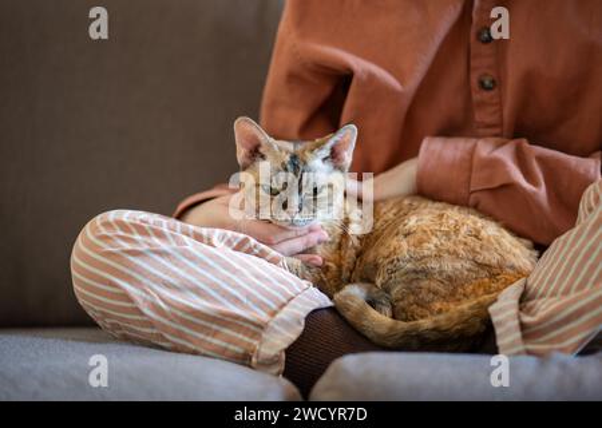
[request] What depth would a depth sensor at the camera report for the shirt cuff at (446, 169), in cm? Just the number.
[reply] 105.8
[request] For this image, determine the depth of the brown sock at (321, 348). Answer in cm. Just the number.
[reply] 86.1
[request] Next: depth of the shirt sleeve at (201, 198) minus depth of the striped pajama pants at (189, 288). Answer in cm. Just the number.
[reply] 24.5
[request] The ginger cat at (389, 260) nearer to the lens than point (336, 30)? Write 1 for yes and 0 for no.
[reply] 1
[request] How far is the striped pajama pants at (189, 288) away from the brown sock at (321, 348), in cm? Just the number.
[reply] 13.7
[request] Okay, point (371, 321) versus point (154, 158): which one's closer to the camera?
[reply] point (371, 321)
